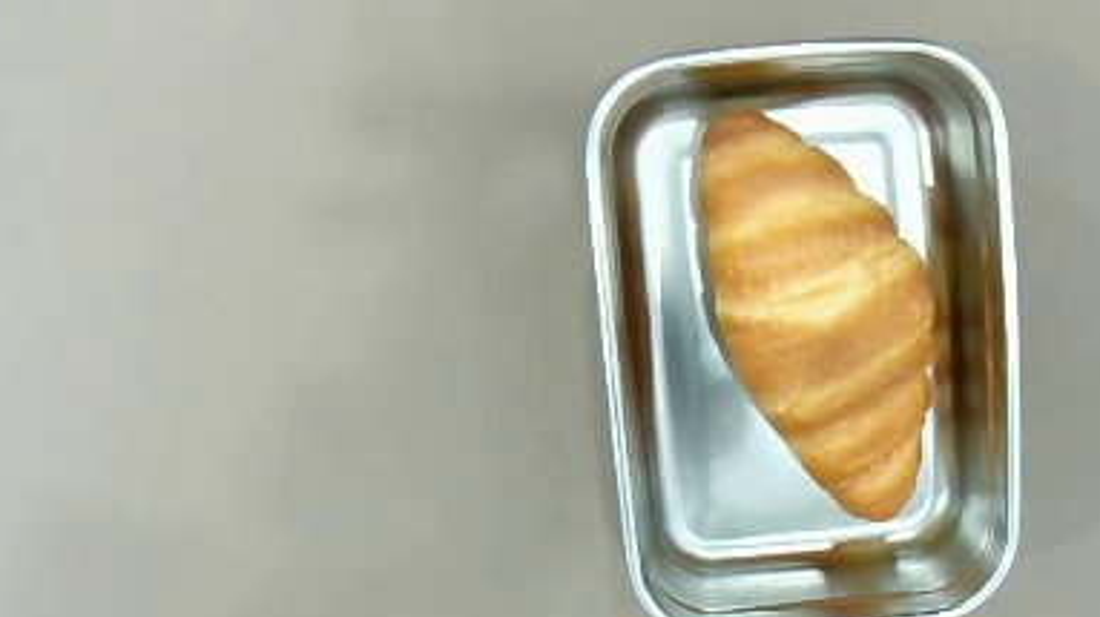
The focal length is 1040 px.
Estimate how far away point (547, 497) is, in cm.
38.4
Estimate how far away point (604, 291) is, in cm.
33.0
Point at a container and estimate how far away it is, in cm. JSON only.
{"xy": [742, 552], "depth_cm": 38.5}
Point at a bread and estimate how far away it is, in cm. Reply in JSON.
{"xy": [825, 308], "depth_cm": 31.4}
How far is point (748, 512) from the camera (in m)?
0.381
